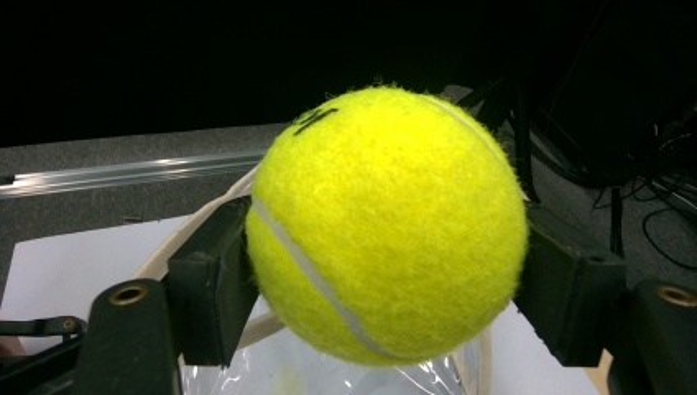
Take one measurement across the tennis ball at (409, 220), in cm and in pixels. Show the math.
Real size ≈ 6.0 cm
Opposite edges: (252, 258), (520, 194)
Size in the image = sqrt((520 - 252)^2 + (258 - 194)^2) = 276 px
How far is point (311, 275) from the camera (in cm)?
7.0
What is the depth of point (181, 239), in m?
0.159
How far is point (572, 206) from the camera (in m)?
1.384
